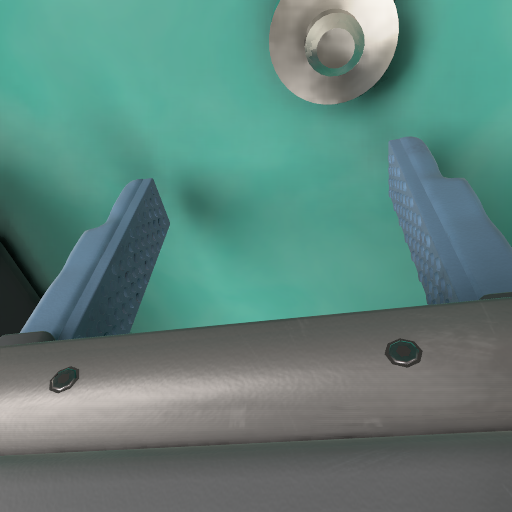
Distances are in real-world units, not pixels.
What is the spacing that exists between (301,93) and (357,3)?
0.028 meters

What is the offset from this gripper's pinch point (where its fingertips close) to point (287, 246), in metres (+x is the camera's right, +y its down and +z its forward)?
(0.008, 0.021, 0.033)

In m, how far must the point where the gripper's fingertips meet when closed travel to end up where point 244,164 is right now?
0.017

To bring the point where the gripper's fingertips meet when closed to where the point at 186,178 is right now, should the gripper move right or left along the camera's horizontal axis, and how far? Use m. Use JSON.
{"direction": "left", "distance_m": 0.032}

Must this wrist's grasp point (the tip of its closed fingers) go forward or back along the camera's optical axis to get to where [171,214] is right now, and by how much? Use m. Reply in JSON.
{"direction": "forward", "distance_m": 0.026}

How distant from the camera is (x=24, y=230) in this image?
18.6 cm

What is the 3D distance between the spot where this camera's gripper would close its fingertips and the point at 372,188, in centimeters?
4.1

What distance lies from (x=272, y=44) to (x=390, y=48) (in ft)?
0.110

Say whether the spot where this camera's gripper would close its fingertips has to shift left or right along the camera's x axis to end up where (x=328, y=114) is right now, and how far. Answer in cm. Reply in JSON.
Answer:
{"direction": "right", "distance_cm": 2.0}

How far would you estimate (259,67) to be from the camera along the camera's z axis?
140 mm

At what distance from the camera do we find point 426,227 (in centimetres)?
10.0

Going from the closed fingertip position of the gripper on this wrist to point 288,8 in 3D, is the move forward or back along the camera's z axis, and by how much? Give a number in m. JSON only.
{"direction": "back", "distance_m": 0.032}

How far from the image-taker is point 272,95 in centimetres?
14.5

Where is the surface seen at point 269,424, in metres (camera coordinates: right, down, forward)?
(0.002, 0.021, 0.054)

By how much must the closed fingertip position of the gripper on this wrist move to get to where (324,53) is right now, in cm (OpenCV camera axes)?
(1.3, -3.0, -3.4)

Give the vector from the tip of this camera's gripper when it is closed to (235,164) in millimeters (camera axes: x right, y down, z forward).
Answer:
(-13, -9, 11)

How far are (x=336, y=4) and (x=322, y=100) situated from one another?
26 mm

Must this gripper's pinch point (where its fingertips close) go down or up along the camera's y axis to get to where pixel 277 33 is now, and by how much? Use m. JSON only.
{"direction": "up", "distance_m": 0.038}

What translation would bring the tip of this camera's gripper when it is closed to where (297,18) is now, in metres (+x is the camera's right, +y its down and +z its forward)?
(0.006, -0.041, -0.031)

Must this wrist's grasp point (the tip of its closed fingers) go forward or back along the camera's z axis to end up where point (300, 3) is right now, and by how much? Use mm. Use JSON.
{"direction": "back", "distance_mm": 33}
